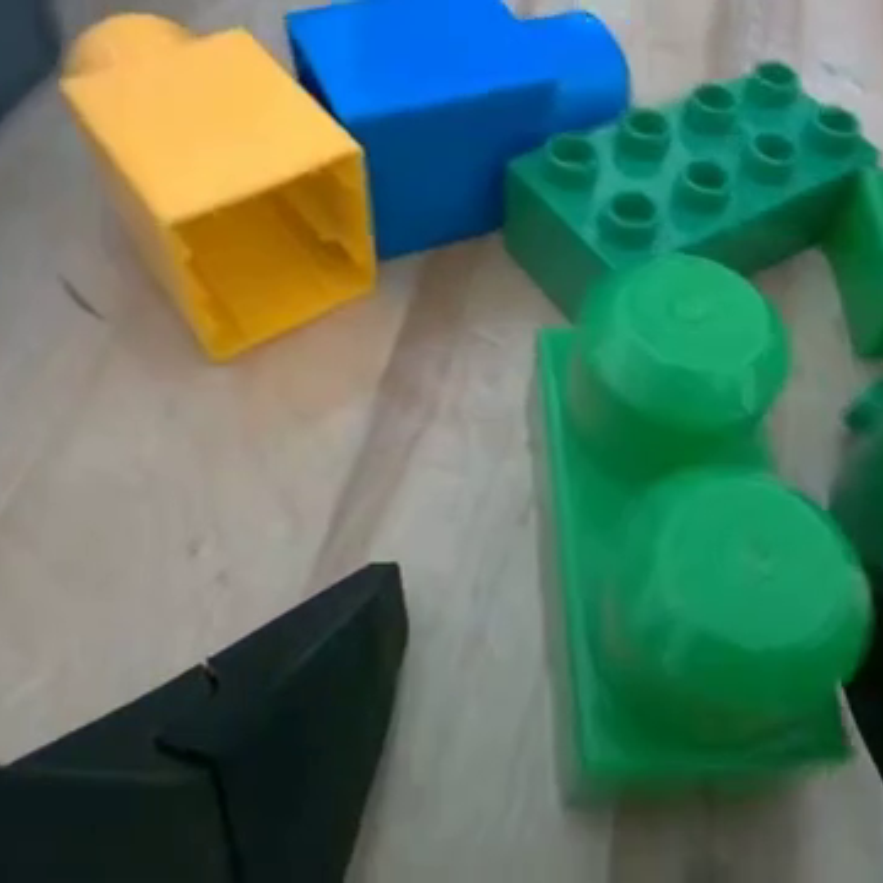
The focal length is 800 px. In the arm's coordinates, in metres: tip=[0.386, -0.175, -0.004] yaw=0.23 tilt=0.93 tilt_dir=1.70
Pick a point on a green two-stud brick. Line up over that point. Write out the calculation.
Green two-stud brick: at (697, 526)
Going straight down, the gripper lands at: (607, 588)
Error right in the picture ≈ 0.002 m
Error up in the picture ≈ -0.007 m (measured in the arm's xy plane; from this camera angle, the point appears above the landing spot)
Picture right, in the arm's axes = (cos(yaw), sin(yaw)) = (cos(0.23), sin(0.23)) = (0.974, 0.228)
Picture up, in the arm's axes = (-sin(yaw), cos(yaw)) = (-0.228, 0.974)
Move = error right × picture right + error up × picture up = 0.002 × (0.974, 0.228) + (-0.007) × (-0.228, 0.974) = (0.004, -0.006) m
New position = tip + move = (0.386, -0.175) + (0.004, -0.006) = (0.390, -0.181) m
Distance to move = √(0.004² + (-0.006)²) = 0.007 m
Lined up already (within 0.02 m)? 0.007 < 0.02, so yes
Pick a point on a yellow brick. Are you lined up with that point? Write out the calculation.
Yellow brick: at (221, 172)
Going straight down, the gripper lands at: (607, 588)
Error right in the picture ≈ -0.057 m
Error up in the picture ≈ 0.049 m
Picture right, in the arm's axes = (cos(yaw), sin(yaw)) = (cos(0.23), sin(0.23)) = (0.974, 0.228)
Picture up, in the arm's axes = (-sin(yaw), cos(yaw)) = (-0.228, 0.974)
Move = error right × picture right + error up × picture up = -0.057 × (0.974, 0.228) + 0.049 × (-0.228, 0.974) = (-0.067, 0.035) m
New position = tip + move = (0.386, -0.175) + (-0.067, 0.035) = (0.319, -0.140) m
Distance to move = √((-0.067)² + 0.035²) = 0.076 m
Lined up (within 0.02 m)? 0.076 ≥ 0.02, so no
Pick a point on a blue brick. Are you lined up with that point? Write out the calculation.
Blue brick: at (457, 87)
Going straight down, the gripper lands at: (607, 588)
Error right in the picture ≈ -0.025 m
Error up in the picture ≈ 0.073 m
Picture right, in the arm's axes = (cos(yaw), sin(yaw)) = (cos(0.23), sin(0.23)) = (0.974, 0.228)
Picture up, in the arm's axes = (-sin(yaw), cos(yaw)) = (-0.228, 0.974)
Move = error right × picture right + error up × picture up = -0.025 × (0.974, 0.228) + 0.073 × (-0.228, 0.974) = (-0.041, 0.065) m
New position = tip + move = (0.386, -0.175) + (-0.041, 0.065) = (0.345, -0.110) m
Distance to move = √((-0.041)² + 0.065²) = 0.077 m
Lined up (within 0.02 m)? 0.077 ≥ 0.02, so no
